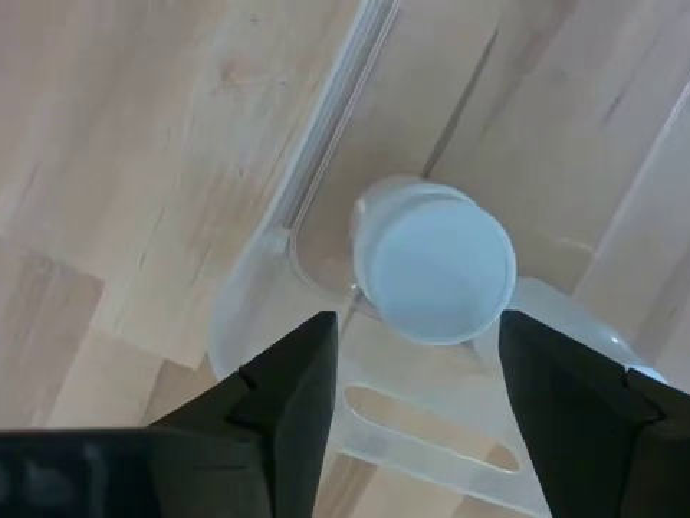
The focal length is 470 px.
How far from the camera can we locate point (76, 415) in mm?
192

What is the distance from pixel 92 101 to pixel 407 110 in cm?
10.9

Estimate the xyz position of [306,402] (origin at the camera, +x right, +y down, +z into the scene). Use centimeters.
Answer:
(-0.6, 2.3, 7.5)

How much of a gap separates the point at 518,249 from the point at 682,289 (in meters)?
0.079

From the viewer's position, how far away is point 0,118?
16.7 cm

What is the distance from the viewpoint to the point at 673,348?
197mm

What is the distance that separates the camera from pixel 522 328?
0.093 meters

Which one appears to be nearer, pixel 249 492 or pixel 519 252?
pixel 249 492

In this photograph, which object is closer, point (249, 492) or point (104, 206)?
point (249, 492)

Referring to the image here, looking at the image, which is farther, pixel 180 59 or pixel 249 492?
pixel 180 59

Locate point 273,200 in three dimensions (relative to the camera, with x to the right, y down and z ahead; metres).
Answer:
(-0.026, -0.021, 0.176)

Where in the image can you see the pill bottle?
(431, 259)

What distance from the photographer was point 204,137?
0.559 ft

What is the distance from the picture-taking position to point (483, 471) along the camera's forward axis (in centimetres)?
20.7

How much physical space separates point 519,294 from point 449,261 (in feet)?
0.266

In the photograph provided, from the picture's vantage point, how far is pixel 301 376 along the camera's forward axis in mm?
73

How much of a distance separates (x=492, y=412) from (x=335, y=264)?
9.6 centimetres

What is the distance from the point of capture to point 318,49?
16.5cm
